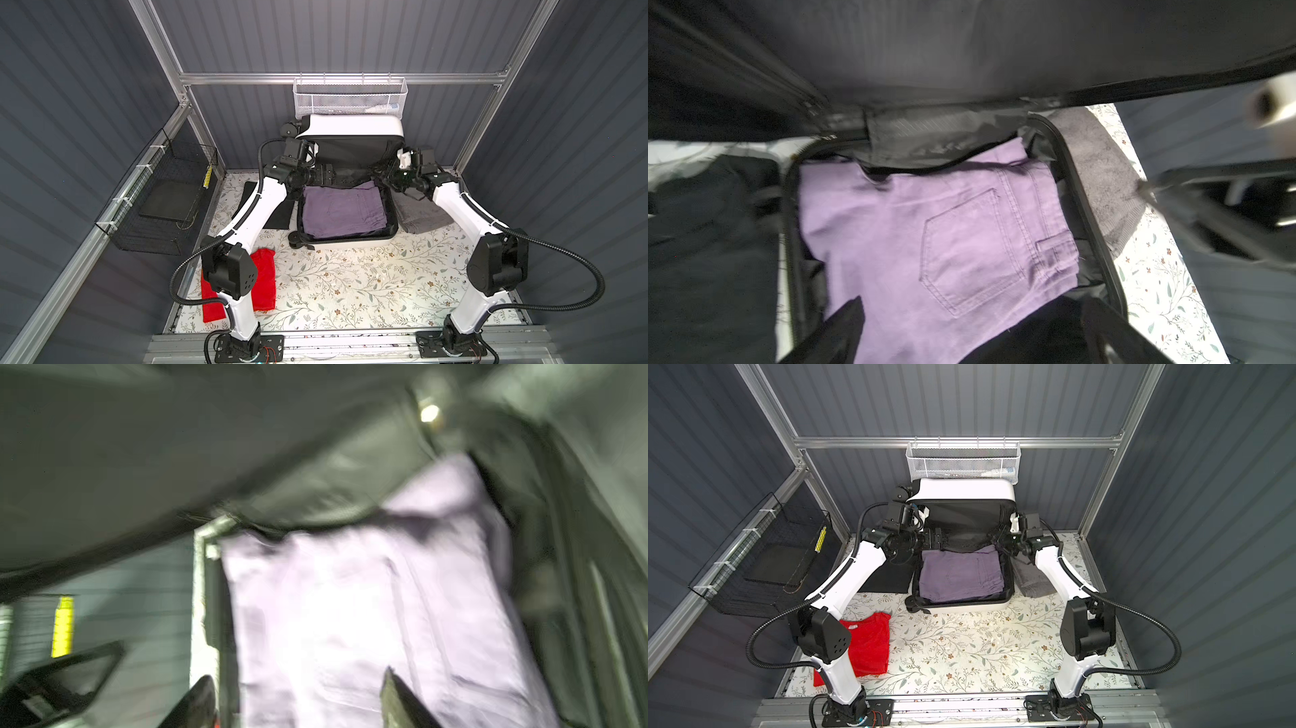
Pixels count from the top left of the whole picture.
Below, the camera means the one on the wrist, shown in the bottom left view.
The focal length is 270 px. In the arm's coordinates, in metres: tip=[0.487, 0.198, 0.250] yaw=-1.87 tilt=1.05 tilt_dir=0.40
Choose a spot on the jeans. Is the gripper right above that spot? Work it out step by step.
Jeans: pixel (345, 618)
Where the gripper would land: (454, 649)
Offset right in the picture ≈ -0.113 m
Offset up in the picture ≈ 0.019 m
Picture right, in the arm's axes = (cos(yaw), sin(yaw)) = (cos(-1.87), sin(-1.87)) = (-0.295, -0.956)
Picture up, in the arm's axes = (-sin(yaw), cos(yaw)) = (0.956, -0.295)
Move = offset right · picture right + offset up · picture up = -0.113 · (-0.295, -0.956) + 0.019 · (0.956, -0.295) = (0.051, 0.102) m
New position = tip + move = (0.487, 0.198) + (0.051, 0.102) = (0.538, 0.300) m
Distance to move = √(0.051² + 0.102²) = 0.114 m
Lined up (within 0.02 m)? 0.114 ≥ 0.02, so no
